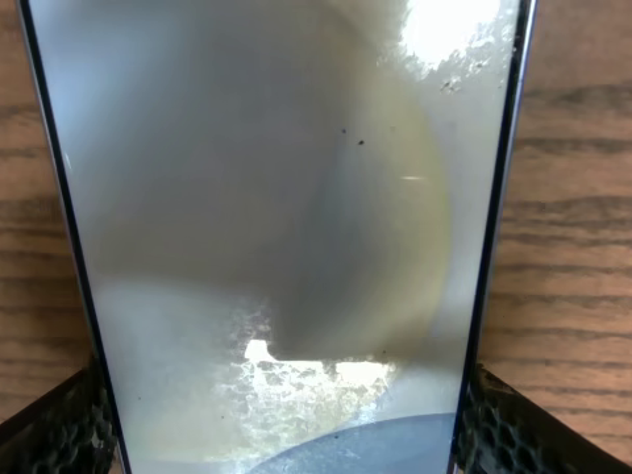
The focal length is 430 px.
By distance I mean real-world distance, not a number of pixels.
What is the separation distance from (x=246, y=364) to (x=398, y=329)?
0.031 meters

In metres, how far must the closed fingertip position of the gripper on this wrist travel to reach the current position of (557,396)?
0.062

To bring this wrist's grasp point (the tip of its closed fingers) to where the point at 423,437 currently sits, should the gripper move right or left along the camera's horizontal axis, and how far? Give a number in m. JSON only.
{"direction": "right", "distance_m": 0.029}

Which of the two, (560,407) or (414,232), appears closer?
(414,232)

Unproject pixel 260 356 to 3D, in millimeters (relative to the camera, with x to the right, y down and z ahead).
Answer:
(-11, 24, 86)

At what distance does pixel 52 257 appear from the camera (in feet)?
0.276

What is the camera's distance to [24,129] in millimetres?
75

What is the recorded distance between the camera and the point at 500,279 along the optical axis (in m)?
0.089

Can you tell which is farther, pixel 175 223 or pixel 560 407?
pixel 560 407

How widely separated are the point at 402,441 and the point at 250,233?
0.189ft

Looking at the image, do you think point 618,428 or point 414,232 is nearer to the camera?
point 414,232

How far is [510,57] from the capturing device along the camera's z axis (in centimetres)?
6.9

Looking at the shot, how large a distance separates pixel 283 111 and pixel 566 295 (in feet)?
0.226

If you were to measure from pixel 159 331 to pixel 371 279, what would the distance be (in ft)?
0.142

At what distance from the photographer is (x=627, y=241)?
87 mm

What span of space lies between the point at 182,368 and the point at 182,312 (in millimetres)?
13

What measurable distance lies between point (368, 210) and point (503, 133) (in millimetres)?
26

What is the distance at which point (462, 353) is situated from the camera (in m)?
0.088

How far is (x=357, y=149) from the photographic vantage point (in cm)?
7.3

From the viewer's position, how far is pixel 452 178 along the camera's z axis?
76 mm

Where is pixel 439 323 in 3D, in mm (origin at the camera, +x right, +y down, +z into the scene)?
(24, 17, 85)

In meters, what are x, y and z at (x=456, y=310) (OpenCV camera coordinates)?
(0.027, 0.014, 0.085)

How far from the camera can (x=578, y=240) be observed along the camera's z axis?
8.6 cm

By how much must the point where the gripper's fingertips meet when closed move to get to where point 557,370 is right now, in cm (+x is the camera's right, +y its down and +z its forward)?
(6.0, -0.4, 0.3)
